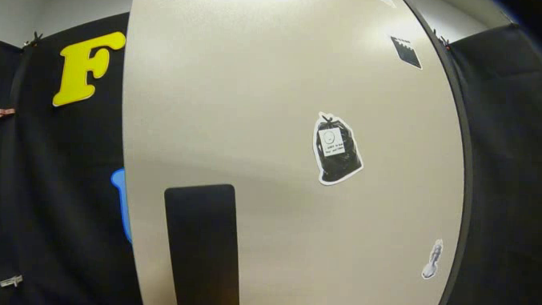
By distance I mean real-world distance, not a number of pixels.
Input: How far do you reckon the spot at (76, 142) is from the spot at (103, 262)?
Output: approx 40.4 centimeters
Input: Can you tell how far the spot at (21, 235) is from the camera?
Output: It's 48.9 centimeters away.
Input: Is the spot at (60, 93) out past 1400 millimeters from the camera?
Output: no
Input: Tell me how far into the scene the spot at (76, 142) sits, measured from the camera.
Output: The depth is 58.6 centimeters.
